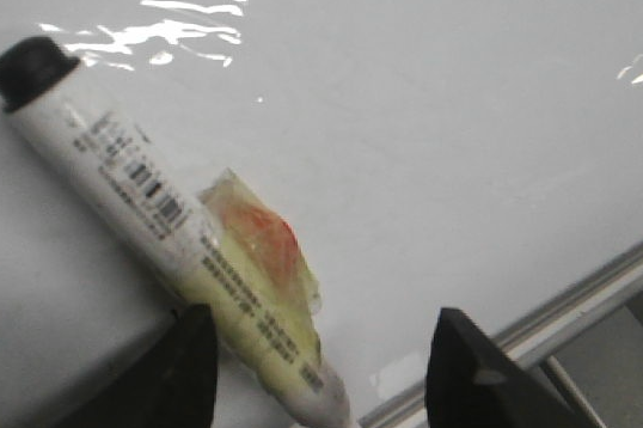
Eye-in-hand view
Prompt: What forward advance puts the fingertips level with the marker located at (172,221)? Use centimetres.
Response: approximately 0.6 centimetres

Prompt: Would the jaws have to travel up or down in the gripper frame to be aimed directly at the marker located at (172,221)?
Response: up

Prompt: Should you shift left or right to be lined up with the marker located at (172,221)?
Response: left

